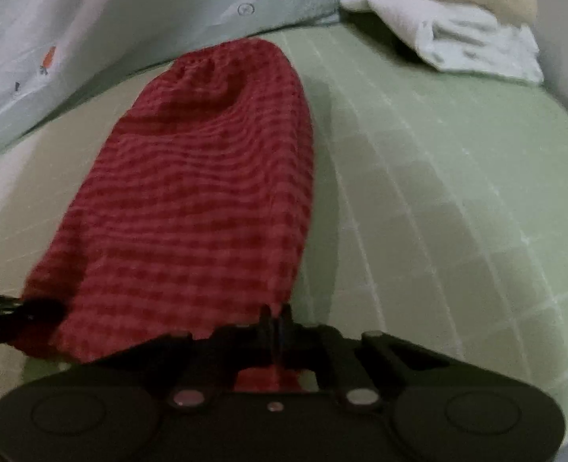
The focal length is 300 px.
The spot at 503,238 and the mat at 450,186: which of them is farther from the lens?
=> That would be the mat at 450,186.
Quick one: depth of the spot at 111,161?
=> Approximately 24.0 centimeters.
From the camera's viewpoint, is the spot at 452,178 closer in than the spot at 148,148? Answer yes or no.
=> Yes
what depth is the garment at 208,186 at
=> Close to 20.2 centimeters.
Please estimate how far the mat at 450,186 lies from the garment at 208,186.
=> approx 17.2 centimeters
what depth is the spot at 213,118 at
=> 26.3 centimeters or so.
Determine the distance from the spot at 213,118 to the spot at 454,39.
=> Best guess: 28.3 centimeters.
